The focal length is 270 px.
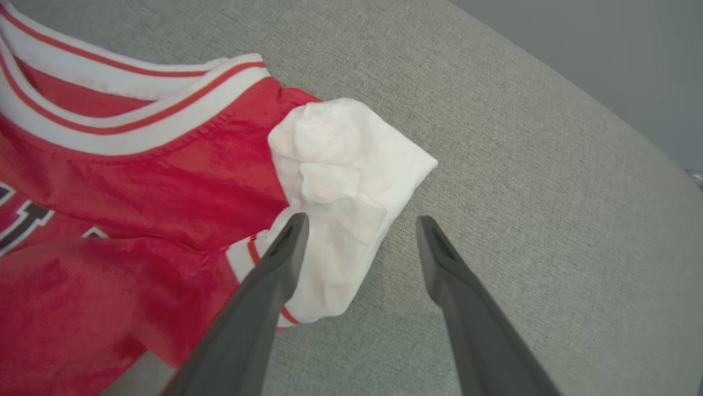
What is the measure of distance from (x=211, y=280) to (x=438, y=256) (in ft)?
0.32

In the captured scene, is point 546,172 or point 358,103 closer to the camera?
point 358,103

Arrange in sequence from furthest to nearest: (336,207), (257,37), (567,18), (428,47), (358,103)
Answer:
(567,18), (428,47), (257,37), (358,103), (336,207)

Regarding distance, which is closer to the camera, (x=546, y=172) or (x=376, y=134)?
(x=376, y=134)

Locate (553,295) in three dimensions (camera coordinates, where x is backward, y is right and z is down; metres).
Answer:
(-0.176, 0.135, 0.066)

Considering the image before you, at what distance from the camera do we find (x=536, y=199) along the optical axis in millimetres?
184

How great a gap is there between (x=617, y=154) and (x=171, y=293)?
0.32m

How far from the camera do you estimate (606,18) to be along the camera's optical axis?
286mm

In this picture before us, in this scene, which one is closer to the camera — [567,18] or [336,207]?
[336,207]

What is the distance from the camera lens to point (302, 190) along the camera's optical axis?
0.383 feet

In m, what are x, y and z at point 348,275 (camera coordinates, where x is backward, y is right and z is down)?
(-0.117, -0.001, 0.034)

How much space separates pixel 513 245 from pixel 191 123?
20.1 centimetres

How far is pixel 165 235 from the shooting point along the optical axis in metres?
0.13

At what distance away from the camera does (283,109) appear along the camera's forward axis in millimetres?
141

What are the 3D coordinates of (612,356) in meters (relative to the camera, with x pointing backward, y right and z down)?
(-0.183, 0.187, 0.114)

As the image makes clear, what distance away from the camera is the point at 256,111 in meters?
0.14

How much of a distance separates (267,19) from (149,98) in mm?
82

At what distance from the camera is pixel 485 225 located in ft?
0.56

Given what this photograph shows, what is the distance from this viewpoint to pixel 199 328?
0.12 meters

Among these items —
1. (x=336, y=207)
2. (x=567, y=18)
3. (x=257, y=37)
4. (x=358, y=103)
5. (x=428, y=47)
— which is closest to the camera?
(x=336, y=207)

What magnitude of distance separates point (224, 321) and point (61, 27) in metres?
0.19

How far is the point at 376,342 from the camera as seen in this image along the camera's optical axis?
15.0cm

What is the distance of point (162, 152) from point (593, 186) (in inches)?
11.08
